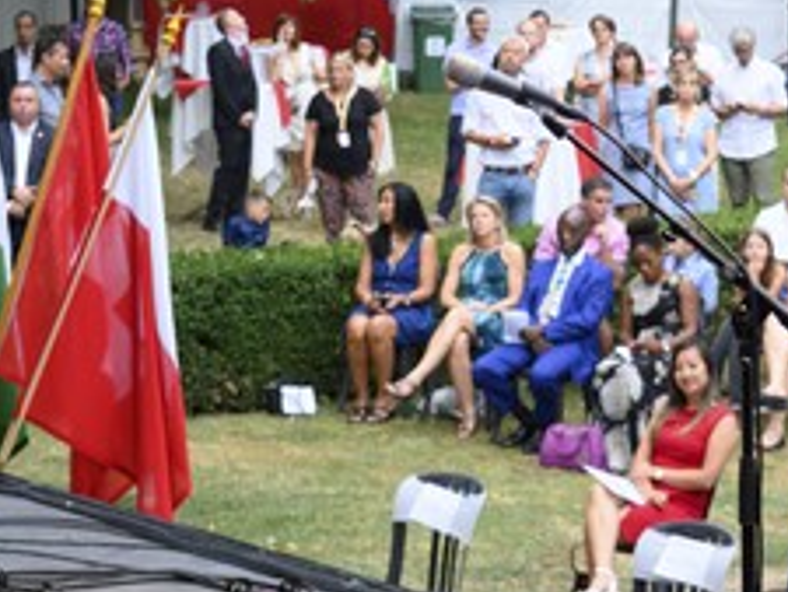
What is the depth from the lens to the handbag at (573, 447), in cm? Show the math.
Edge pixels: (537, 452), (608, 452)
Physical size across the view ≈ 34.8 cm
Size in the image = 608 - 537 = 71 px
Focal length ≈ 2970 px
Depth = focal length · physical size / size in the image = 2970 · 34.8 / 71 = 1455.7 cm
